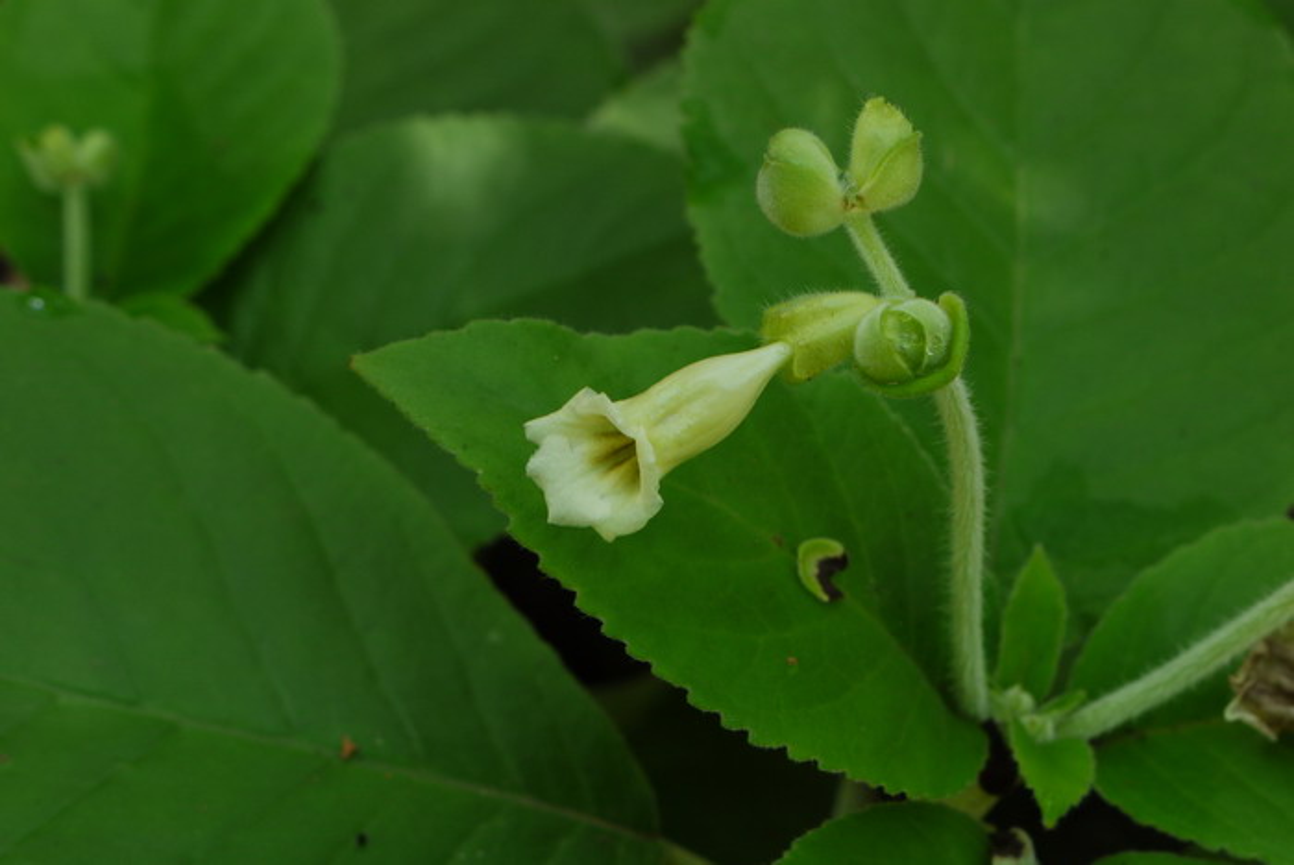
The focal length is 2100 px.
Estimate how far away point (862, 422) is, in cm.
24.9
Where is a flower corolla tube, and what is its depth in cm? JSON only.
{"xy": [640, 438], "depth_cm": 20.5}
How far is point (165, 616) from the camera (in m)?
0.261
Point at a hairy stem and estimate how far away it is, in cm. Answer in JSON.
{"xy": [960, 490], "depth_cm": 22.3}
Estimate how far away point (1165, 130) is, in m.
0.299
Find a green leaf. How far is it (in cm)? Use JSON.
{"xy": [729, 544], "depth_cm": 23.7}
